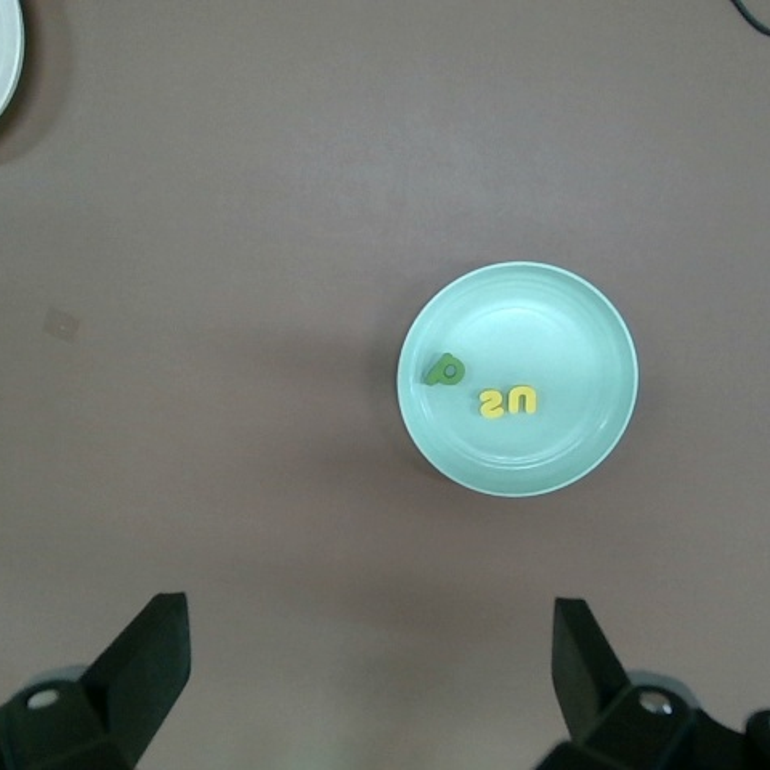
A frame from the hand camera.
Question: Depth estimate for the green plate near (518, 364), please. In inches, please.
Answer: approx. 20.8 in

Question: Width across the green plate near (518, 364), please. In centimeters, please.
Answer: approx. 19.7 cm

